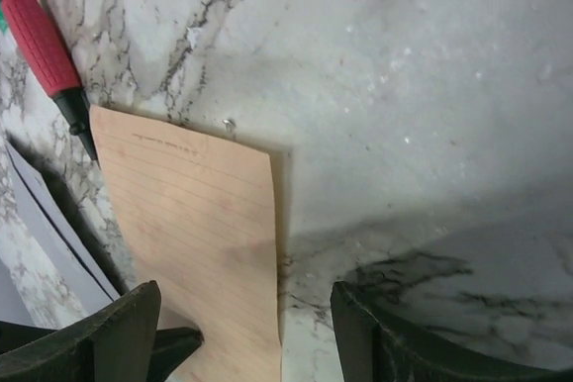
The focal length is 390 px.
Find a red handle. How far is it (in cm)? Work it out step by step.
Position in the image: (37, 37)
Edge pixels: (23, 52), (59, 34)
Apparent span = √((59 - 23)² + (52 - 34)²) = 40 px
Physical span ≈ 2.2 cm
Distance = focal length · physical span / apparent span = 390 · 2.2 / 40 = 21.5 cm
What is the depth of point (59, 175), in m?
0.319
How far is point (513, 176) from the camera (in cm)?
9.6
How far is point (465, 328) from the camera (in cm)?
12.1
